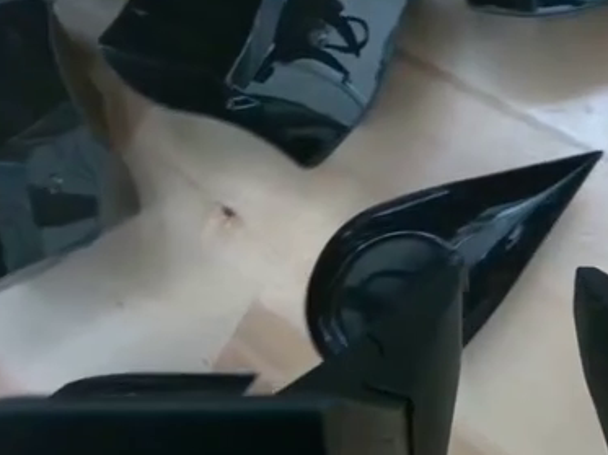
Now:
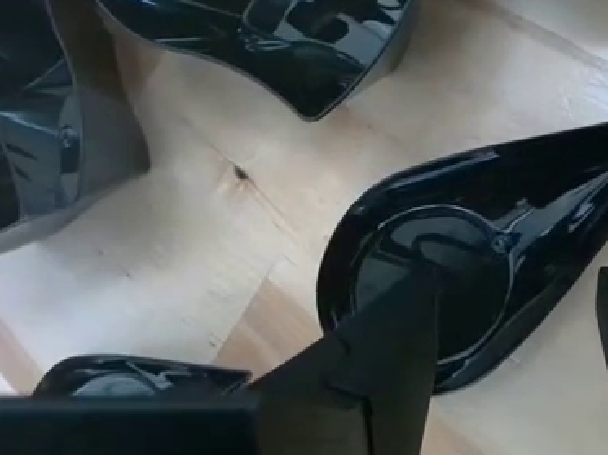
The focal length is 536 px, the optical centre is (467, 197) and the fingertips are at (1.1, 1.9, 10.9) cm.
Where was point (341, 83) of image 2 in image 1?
[320, 136]
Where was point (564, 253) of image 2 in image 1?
[505, 264]
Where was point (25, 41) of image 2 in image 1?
[16, 99]
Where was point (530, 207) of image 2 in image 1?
[475, 231]
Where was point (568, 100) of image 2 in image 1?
[502, 146]
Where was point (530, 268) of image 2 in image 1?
[480, 277]
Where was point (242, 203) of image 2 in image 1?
[230, 237]
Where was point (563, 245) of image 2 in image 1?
[501, 259]
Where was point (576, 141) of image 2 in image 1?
[509, 178]
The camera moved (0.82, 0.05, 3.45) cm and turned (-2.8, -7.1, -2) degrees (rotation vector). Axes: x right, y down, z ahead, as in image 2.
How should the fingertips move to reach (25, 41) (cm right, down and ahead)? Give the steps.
In image 1: (16, 99)
Lens distortion: small
Corrected for the turn = (16, 99) rotated by (2.8, 7.1, 2) degrees = (119, 68)
Parallax in x = 119 − 25 = 94 px
Pixels from centre = 119 − 467 = -348 px
Depth = (focal length × move right − pixels from centre × move ahead) ÷ parallax = (536 × 0.82 − (-348) × 3.45) ÷ 94 = (439.52 − (-1200.6)) ÷ 94 = 1640.12 ÷ 94 = 17.4 cm
Right of the camera ≈ -14.5 cm
Down from the camera ≈ -5.1 cm
From the fingertips = (right, down, depth) − fingertips = (-14.5, -5.1, 17.4) − (1.1, 1.9, 10.9) = (-15.6, -7.0, 6.5) cm
Between the fingers? no
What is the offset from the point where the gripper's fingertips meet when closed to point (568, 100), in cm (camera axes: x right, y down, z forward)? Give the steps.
In image 1: (502, 146)
Lens distortion: small
Corrected for the turn = (502, 146) rotated by (2.8, 7.1, 2) degrees = (572, 121)
Parallax in y = 121 − 100 = 21 px
Pixels from centre = 121 − 197 = -76 px
Depth = (focal length × move down − pixels from centre × move ahead) ÷ parallax = (536 × 0.05 − (-76) × 3.45) ÷ 21 = (26.8 − (-262.2)) ÷ 21 = 289 ÷ 21 = 13.8 cm
Right of the camera = (x − centre x) × depth ÷ focal length = (568 − 467) × 13.8 ÷ 536 = 2.6 cm
Down from the camera = (y − centre y) × depth ÷ focal length = (100 − 197) × 13.8 ÷ 536 = -2.5 cm
From the fingertips = (right, down, depth) − fingertips = (2.6, -2.5, 13.8) − (1.1, 1.9, 10.9) = (1.5, -4.4, 2.9) cm
Between the fingers? no
